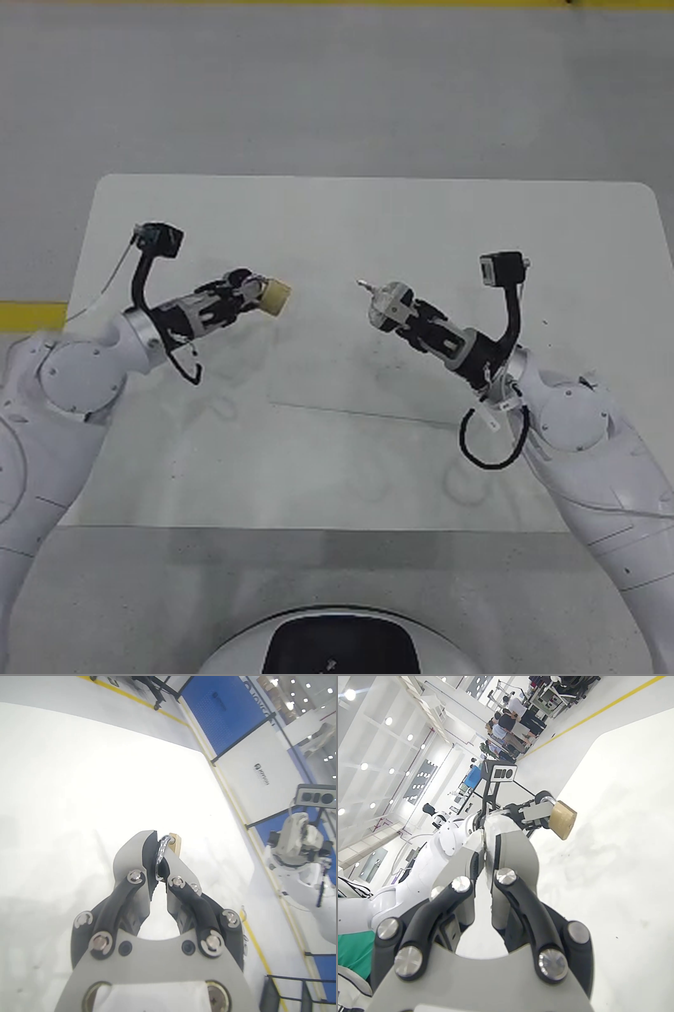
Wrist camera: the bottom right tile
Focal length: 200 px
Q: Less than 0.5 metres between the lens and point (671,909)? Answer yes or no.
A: yes
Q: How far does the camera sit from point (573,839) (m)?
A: I'd say 0.444 metres.
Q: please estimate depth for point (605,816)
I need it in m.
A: Estimated at 0.391 metres.
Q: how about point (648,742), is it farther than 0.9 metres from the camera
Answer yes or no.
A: no
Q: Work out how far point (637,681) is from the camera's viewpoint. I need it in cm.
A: It's roughly 215.9 centimetres from the lens.
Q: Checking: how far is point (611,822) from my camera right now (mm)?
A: Somewhere near 369 millimetres.
